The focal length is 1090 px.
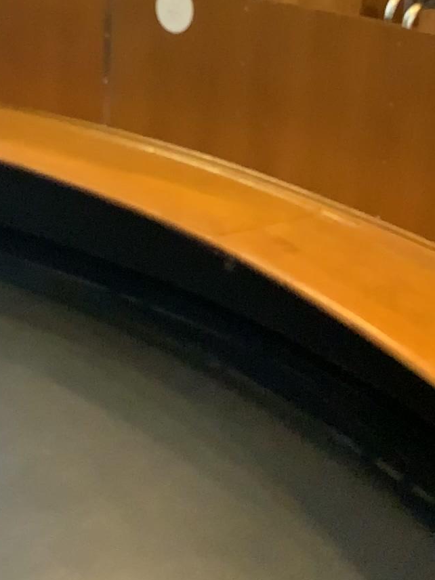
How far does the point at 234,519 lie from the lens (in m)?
2.47

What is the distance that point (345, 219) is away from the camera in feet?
9.36

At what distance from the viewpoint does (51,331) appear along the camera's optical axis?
3.24 m

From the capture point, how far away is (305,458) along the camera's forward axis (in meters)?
2.71

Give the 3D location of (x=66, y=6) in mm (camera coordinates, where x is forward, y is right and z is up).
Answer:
(3424, -482, 909)

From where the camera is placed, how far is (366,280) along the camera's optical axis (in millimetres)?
2531

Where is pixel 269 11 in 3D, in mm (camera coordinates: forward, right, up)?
(2948, 144, 759)

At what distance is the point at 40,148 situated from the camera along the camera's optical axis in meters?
3.33

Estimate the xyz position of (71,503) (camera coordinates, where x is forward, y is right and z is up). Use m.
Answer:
(2.48, -0.33, -0.48)

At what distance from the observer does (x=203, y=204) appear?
2.93m

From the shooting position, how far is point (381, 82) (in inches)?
106

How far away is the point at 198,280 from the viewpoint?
11.4ft
